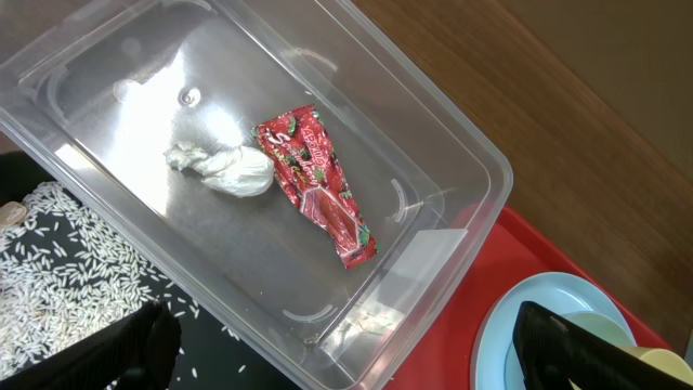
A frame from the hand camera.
Prompt: What is the distance between the camera and the surface at (249, 78)?
Response: Roughly 30.0 cm.

Prompt: Work out whether the surface at (129, 220) or the surface at (455, 141) is the more distant one.
Response: The surface at (455, 141).

Prompt: What is the depth value of the surface at (391, 352)?
Response: Roughly 18.9 cm.

Prompt: Roughly how far is the surface at (214, 103) from the surface at (455, 141) in the actual scene?
Response: Roughly 19.3 cm.

Prompt: What's the distance to the surface at (470, 210) from the camera position?
Response: Roughly 24.2 cm.

